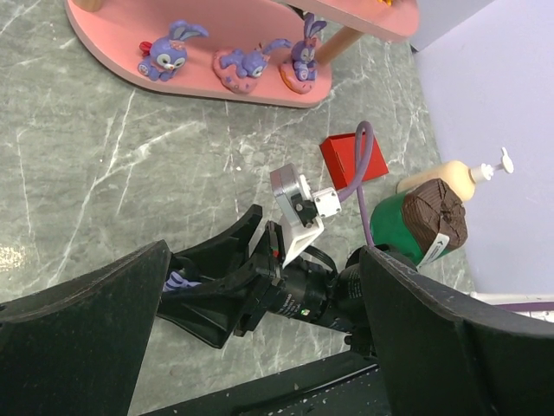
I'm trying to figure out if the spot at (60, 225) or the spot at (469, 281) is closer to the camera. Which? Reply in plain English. The spot at (60, 225) is nearer.
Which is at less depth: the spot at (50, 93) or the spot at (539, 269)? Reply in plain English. The spot at (50, 93) is nearer.
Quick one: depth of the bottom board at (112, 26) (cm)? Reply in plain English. Its depth is about 36.0 centimeters.
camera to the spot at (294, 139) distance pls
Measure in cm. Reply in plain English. The camera is 52.6 centimeters from the spot at (294, 139).
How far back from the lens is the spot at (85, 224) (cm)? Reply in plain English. That's 31.9 centimeters.
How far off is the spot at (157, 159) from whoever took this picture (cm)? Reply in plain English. Estimated at 38.1 centimeters.
